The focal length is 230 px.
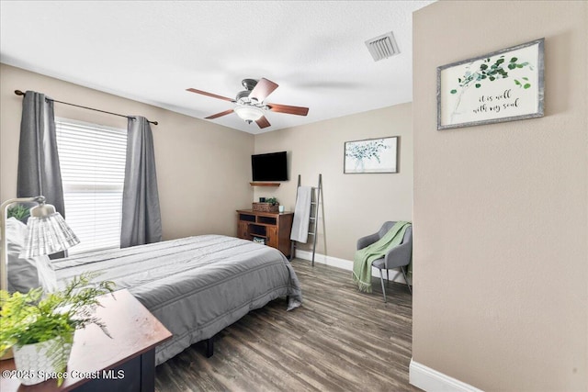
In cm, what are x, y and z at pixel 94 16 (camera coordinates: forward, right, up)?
(166, -142, 127)

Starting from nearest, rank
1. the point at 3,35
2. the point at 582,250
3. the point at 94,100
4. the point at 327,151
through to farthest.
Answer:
1. the point at 582,250
2. the point at 3,35
3. the point at 94,100
4. the point at 327,151

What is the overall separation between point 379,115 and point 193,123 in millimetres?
2965

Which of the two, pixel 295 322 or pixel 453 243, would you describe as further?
pixel 295 322

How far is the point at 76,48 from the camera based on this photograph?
6.64ft

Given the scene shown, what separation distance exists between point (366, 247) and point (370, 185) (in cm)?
94

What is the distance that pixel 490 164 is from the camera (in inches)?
51.4

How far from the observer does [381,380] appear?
5.19ft

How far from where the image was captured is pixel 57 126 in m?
2.59

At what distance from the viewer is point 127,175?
3072 mm

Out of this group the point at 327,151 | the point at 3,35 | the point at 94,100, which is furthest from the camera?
the point at 327,151

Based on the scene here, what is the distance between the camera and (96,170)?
2.91m

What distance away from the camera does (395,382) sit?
5.14 feet

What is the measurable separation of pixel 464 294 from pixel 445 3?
178 cm

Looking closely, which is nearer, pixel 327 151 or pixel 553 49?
pixel 553 49

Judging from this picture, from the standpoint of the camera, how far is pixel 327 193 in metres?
4.02

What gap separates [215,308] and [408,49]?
2.68 m

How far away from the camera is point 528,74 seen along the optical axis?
3.89 feet

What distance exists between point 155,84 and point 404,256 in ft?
11.5

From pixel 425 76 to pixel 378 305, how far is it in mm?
2285

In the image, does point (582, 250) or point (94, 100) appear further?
point (94, 100)

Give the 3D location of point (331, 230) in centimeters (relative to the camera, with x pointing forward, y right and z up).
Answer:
(398, 64, -60)

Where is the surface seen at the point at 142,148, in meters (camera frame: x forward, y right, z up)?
(3.14, -2.03, 0.64)
